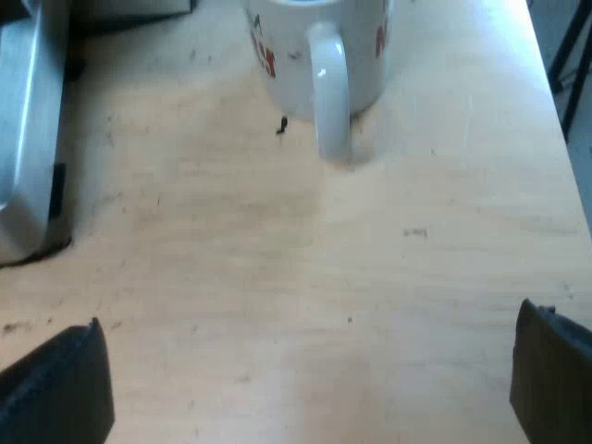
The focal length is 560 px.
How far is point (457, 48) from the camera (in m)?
0.36
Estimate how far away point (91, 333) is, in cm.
9.6
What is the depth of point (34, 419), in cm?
7.7
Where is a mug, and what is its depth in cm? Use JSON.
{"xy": [321, 50], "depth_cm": 26.4}
